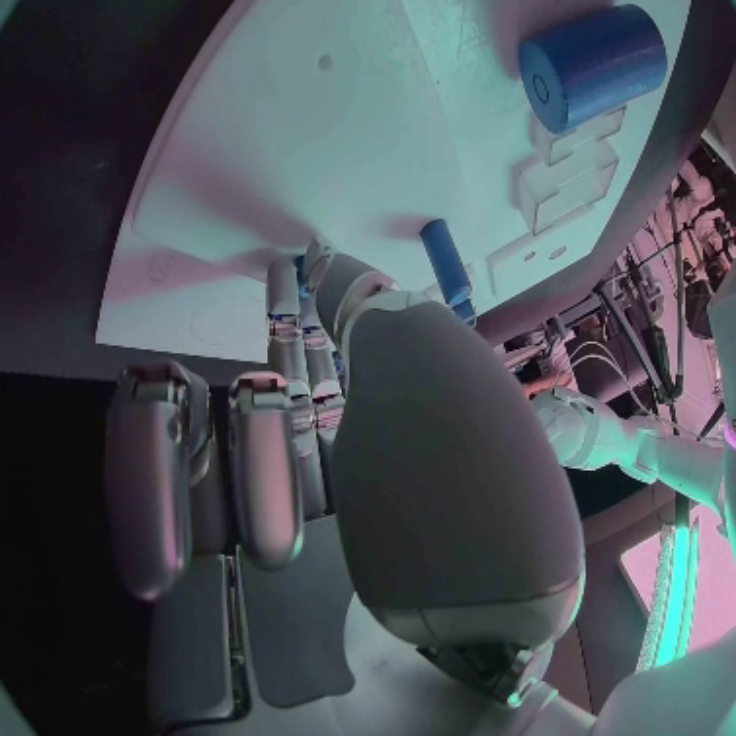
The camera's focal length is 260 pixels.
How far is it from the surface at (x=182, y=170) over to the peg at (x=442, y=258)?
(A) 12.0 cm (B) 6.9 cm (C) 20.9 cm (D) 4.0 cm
A
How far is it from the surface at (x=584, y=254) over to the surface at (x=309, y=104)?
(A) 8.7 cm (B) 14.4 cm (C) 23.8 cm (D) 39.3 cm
D
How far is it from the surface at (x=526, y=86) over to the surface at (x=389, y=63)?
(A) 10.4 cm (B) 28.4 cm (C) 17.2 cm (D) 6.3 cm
D
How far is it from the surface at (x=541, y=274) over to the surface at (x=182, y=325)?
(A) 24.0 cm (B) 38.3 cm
B
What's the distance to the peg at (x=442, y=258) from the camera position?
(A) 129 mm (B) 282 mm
A
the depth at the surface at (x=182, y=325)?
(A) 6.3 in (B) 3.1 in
A
